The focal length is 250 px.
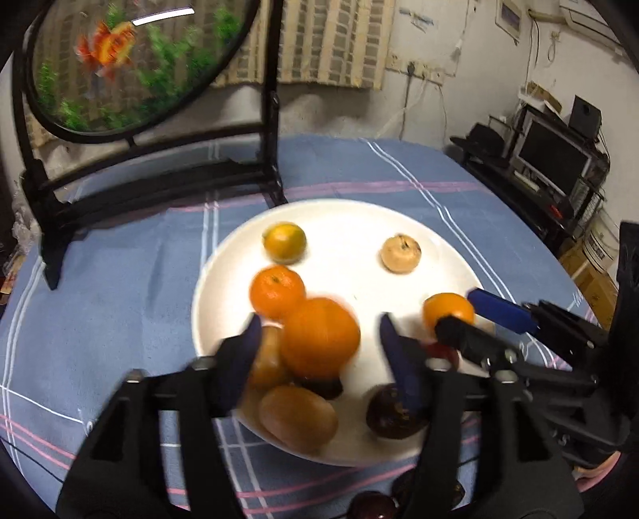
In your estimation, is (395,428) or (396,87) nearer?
(395,428)

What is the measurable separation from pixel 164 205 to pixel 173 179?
0.055 metres

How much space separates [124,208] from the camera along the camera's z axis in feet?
0.778

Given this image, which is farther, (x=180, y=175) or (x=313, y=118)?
(x=313, y=118)

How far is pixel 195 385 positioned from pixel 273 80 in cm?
28.2

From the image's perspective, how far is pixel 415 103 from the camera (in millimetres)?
899

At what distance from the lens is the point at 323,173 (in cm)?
36.0

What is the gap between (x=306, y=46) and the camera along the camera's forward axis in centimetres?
61.1

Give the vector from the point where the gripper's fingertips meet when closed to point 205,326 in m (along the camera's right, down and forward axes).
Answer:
(-0.081, 0.017, 0.025)

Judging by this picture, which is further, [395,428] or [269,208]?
[269,208]

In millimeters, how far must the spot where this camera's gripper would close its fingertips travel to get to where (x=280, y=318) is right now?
53

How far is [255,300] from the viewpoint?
0.176m

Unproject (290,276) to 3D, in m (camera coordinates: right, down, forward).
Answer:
(-0.022, 0.018, 0.185)

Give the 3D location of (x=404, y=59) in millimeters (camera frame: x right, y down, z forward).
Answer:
(358, -811, 747)

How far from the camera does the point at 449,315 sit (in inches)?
4.72

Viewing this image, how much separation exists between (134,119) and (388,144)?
463mm

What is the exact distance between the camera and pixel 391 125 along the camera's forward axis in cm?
93.5

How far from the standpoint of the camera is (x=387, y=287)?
230 millimetres

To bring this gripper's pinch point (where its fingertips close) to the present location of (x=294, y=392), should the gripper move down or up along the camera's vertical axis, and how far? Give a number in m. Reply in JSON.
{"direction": "down", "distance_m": 0.040}

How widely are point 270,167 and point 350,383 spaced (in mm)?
245

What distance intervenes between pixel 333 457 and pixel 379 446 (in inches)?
1.26

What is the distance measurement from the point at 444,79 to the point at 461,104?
17.9 centimetres

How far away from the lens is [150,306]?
0.589ft

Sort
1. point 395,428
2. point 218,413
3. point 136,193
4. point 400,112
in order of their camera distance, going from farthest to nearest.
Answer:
point 400,112
point 136,193
point 395,428
point 218,413

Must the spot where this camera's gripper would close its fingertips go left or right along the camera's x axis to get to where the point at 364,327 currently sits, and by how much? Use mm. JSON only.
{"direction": "right", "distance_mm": 38}

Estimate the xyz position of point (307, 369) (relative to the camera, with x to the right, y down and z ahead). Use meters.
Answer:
(-0.006, 0.061, 0.117)

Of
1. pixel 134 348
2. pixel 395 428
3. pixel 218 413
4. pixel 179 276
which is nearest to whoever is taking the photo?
pixel 218 413
